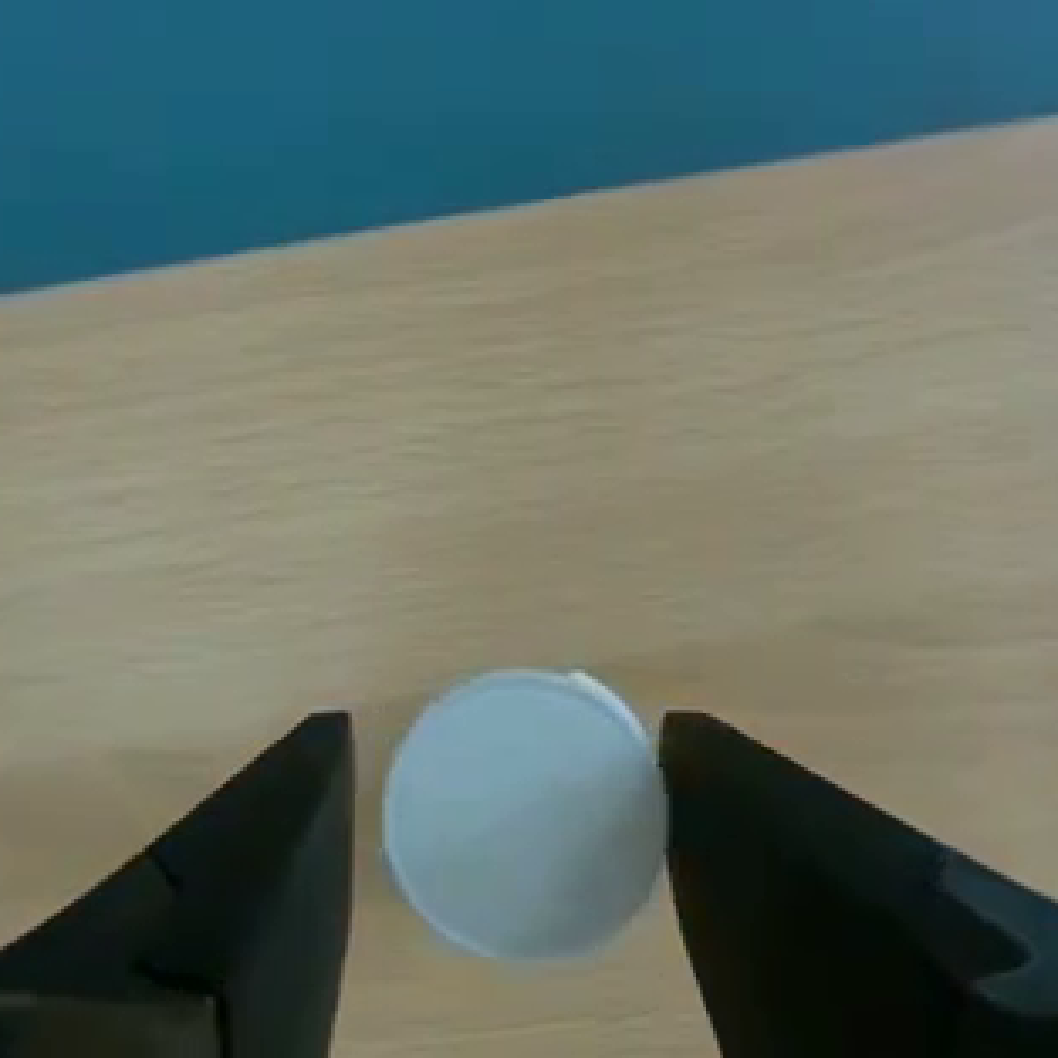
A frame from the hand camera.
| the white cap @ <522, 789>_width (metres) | 0.025 |
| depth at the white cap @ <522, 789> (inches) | 3.7 |
